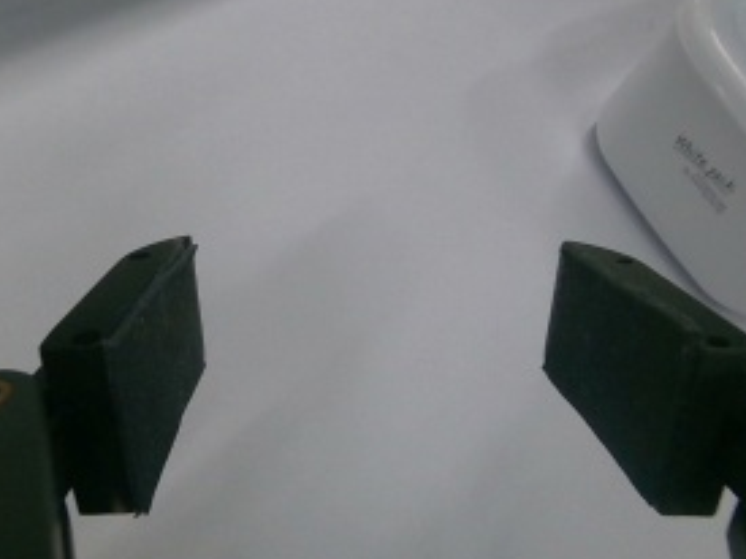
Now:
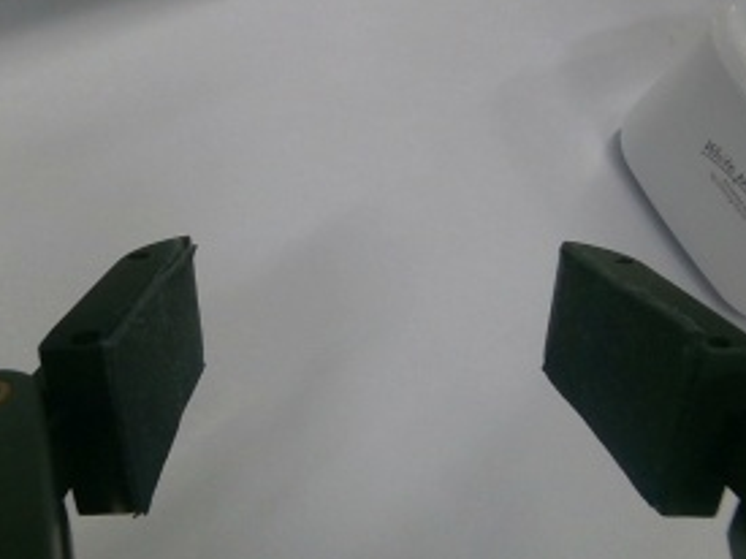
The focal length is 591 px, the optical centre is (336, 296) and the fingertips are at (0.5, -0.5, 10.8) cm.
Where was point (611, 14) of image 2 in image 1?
[580, 9]
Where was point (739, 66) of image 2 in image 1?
[704, 61]
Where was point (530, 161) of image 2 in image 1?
[507, 160]
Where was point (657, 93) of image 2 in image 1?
[629, 89]
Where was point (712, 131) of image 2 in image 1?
[682, 126]
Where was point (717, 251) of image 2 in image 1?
[695, 244]
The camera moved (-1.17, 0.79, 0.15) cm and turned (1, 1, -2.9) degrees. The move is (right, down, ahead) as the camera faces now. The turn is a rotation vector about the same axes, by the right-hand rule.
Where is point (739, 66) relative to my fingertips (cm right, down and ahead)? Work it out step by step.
Match in image 1: (704, 61)
Lens distortion: small
Without the rotation = (704, 61) rotated by (-1, -1, 2.9) degrees = (698, 94)
Disparity in x = 698 - 739 = -41 px
Pixels from centre = 698 - 336 = 362 px
Depth = (focal length · move right - pixels from centre · move ahead) / disparity = (591 · (-1.17) - 362 · 0.15) / (-41) = (-691.47 - 54.3) / (-41) = -745.77 / (-41) = 18.2 cm
Right of the camera = (x - centre x) · depth / focal length = (739 - 336) · 18.2 / 591 = 12.4 cm
Down from the camera = (y - centre y) · depth / focal length = (66 - 296) · 18.2 / 591 = -7.1 cm
Offset = (right, down, depth) - fingertips = (12.4, -7.1, 18.2) - (0.5, -0.5, 10.8) = (11.9, -6.6, 7.4) cm
Between the fingers? no
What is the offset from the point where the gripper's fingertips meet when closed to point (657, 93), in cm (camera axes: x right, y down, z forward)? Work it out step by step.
Match in image 1: (629, 89)
Lens distortion: small
Without the rotation = (629, 89) rotated by (-1, -1, 2.9) degrees = (624, 117)
Disparity in x = 624 - 657 = -33 px
Pixels from centre = 624 - 336 = 288 px
Depth = (focal length · move right - pixels from centre · move ahead) / disparity = (591 · (-1.17) - 288 · 0.15) / (-33) = (-691.47 - 43.2) / (-33) = -734.67 / (-33) = 22.3 cm
Right of the camera ≈ 12.3 cm
Down from the camera ≈ -7.7 cm
Offset = (right, down, depth) - fingertips = (12.3, -7.7, 22.3) - (0.5, -0.5, 10.8) = (11.8, -7.2, 11.5) cm
Between the fingers? no
